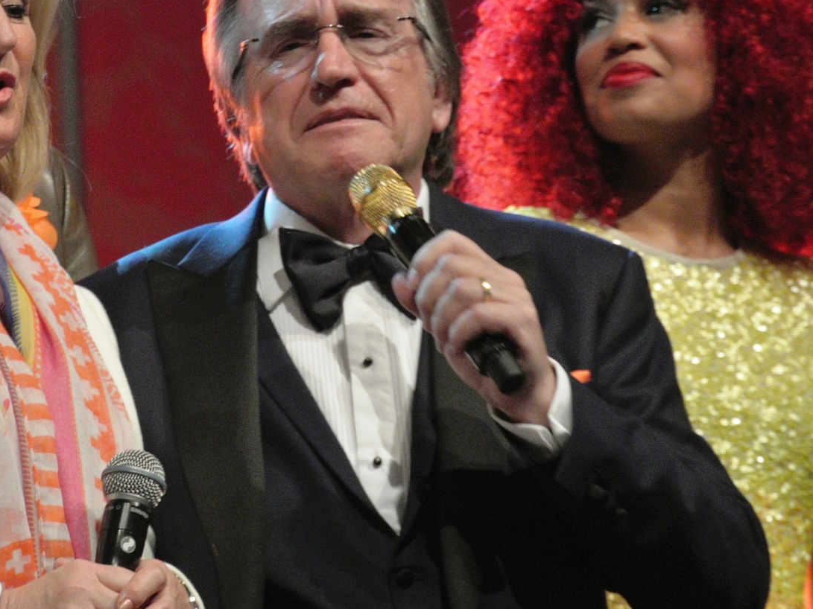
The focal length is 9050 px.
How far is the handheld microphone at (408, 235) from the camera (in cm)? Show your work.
Opposite edges: (359, 169), (524, 383)
Physical span across the view ~ 21.5 cm
Apparent span = sqrt((524 - 359)**2 + (383 - 169)**2) = 270 px
Depth = focal length * physical span / apparent span = 9050 * 21.5 / 270 = 720.6 cm
